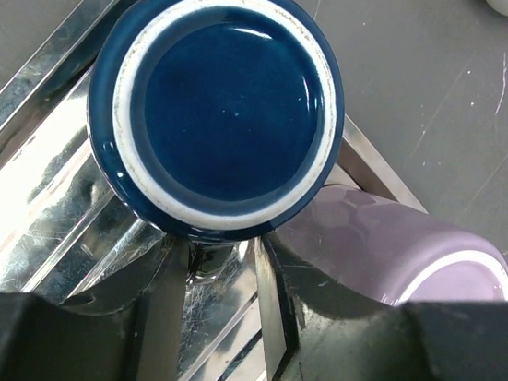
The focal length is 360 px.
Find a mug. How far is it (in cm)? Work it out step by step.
Position in the image: (216, 97)
Edge pixels: (88, 108), (343, 108)
Size in pixels = 343 - 88 = 255 px
True size ≈ 7.6 cm
Distance = focal length · true size / size in pixels = 360 · 7.6 / 255 = 10.7 cm
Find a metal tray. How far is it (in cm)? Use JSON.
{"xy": [21, 214], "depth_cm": 17.5}
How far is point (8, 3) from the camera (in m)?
0.158
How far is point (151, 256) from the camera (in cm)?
10.5
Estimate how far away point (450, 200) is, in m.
0.252
